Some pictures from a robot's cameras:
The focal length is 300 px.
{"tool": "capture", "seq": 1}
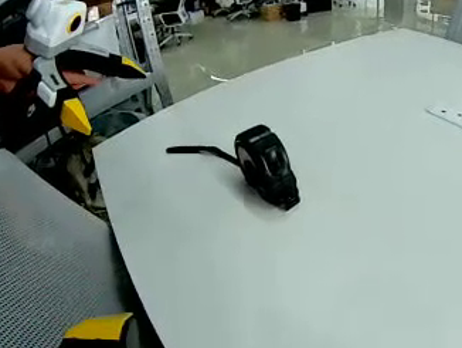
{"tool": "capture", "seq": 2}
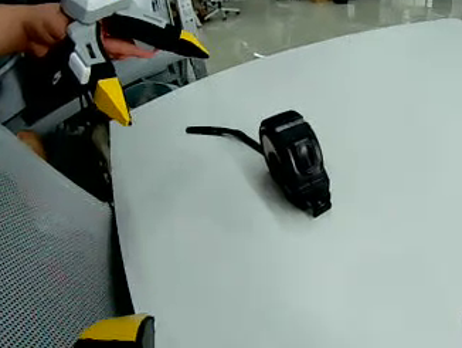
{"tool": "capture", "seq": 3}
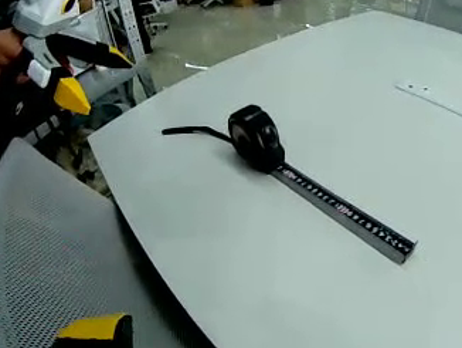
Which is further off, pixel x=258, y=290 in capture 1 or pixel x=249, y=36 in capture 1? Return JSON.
{"estimate": "pixel x=249, y=36 in capture 1"}
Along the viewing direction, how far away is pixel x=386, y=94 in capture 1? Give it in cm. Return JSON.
{"estimate_cm": 55.3}
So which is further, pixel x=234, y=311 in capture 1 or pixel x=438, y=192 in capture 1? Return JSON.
{"estimate": "pixel x=438, y=192 in capture 1"}
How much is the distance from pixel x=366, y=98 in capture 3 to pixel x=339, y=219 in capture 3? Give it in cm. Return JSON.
{"estimate_cm": 31.3}
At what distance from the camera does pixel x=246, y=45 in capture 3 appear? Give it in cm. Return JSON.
{"estimate_cm": 314.7}
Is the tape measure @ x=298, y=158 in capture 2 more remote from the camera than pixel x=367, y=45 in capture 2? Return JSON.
{"estimate": false}
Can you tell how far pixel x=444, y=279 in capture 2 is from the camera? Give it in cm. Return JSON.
{"estimate_cm": 20.8}
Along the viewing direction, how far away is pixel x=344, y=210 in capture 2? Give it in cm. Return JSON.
{"estimate_cm": 29.7}
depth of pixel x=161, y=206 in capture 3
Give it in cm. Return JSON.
{"estimate_cm": 44.4}
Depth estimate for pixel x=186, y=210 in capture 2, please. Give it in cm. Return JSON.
{"estimate_cm": 35.4}
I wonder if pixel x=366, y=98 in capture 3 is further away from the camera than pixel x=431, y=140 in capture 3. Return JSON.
{"estimate": true}
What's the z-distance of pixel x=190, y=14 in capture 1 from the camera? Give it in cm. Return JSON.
{"estimate_cm": 527.7}
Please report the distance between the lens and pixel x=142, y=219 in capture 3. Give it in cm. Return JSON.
{"estimate_cm": 43.5}
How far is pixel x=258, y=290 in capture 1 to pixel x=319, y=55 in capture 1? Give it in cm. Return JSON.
{"estimate_cm": 70.4}
